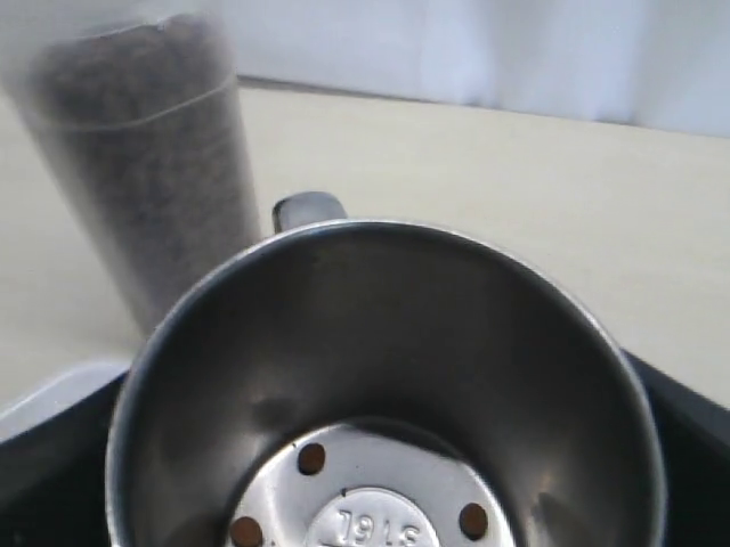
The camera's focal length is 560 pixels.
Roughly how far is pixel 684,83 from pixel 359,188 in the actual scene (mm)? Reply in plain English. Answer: Pixel 359,188 lies at a distance from pixel 684,83 of about 252 mm.
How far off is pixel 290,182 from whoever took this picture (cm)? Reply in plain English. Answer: Pixel 290,182 lies at roughly 38.1 cm from the camera.
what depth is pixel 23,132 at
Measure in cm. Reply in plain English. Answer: Along the camera's viewing axis, pixel 23,132 is 42.6 cm out.
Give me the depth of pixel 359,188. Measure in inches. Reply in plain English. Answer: Measured from the camera, pixel 359,188 is 14.8 in away.
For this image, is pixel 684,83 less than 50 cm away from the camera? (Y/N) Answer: Y
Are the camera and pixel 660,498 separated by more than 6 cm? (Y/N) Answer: Y
